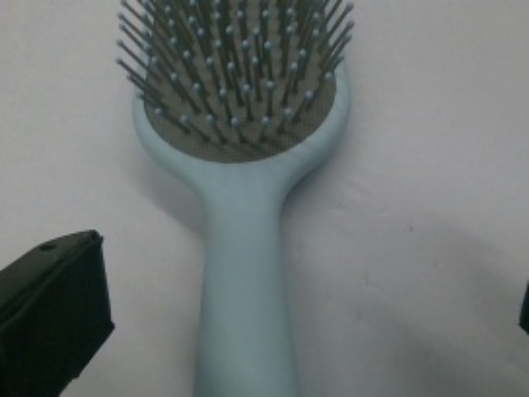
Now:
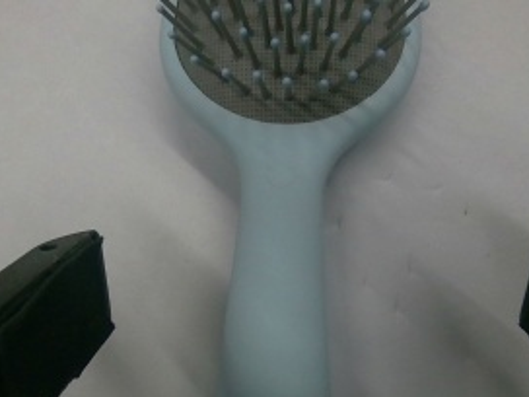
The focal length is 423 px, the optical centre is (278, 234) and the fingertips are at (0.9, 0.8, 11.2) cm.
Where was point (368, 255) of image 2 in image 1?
[328, 274]
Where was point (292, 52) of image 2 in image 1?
[241, 104]
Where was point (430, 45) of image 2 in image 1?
[361, 98]
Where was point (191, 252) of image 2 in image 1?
[167, 286]
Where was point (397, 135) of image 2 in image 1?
[342, 170]
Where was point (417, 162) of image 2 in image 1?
[363, 191]
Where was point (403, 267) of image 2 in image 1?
[361, 282]
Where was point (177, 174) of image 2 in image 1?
[153, 221]
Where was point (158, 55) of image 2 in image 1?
[132, 122]
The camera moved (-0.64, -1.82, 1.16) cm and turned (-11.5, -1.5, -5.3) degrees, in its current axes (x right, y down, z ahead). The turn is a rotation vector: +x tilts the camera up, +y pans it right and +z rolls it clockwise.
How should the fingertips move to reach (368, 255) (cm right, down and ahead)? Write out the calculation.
Same point in image 1: (328, 274)
Lens distortion: small
With the camera's turn undone = (328, 274) rotated by (11.5, 1.5, 5.3) degrees = (339, 194)
Parallax in y = 194 - 255 = -61 px
Pixels from centre = 194 - 234 = -40 px
Depth = (focal length × move down - pixels from centre × move ahead) / parallax = (423 × (-1.82) - (-40) × 1.16) / (-61) = (-769.86 - (-46.4)) / (-61) = -723.46 / (-61) = 11.9 cm
Right of the camera = (x - centre x) × depth / focal length = (368 - 278) × 11.9 / 423 = 2.5 cm
Down from the camera = (y - centre y) × depth / focal length = (255 - 234) × 11.9 / 423 = 0.6 cm
Offset = (right, down, depth) - fingertips = (2.5, 0.6, 11.9) - (0.9, 0.8, 11.2) = (1.6, -0.2, 0.7) cm
Between the fingers? maybe
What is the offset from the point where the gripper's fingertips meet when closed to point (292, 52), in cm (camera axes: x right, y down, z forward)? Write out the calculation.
Same point in image 1: (241, 104)
Lens distortion: small
With the camera's turn undone = (241, 104) rotated by (11.5, 1.5, 5.3) degrees = (267, 1)
Parallax in y = 1 - 52 = -51 px
Pixels from centre = 1 - 234 = -233 px
Depth = (focal length × move down - pixels from centre × move ahead) / parallax = (423 × (-1.82) - (-233) × 1.16) / (-51) = (-769.86 - (-270.28)) / (-51) = -499.58 / (-51) = 9.8 cm
Right of the camera = (x - centre x) × depth / focal length = (292 - 278) × 9.8 / 423 = 0.3 cm
Down from the camera = (y - centre y) × depth / focal length = (52 - 234) × 9.8 / 423 = -4.2 cm
Offset = (right, down, depth) - fingertips = (0.3, -4.2, 9.8) - (0.9, 0.8, 11.2) = (-0.6, -5.0, -1.4) cm
Between the fingers? no
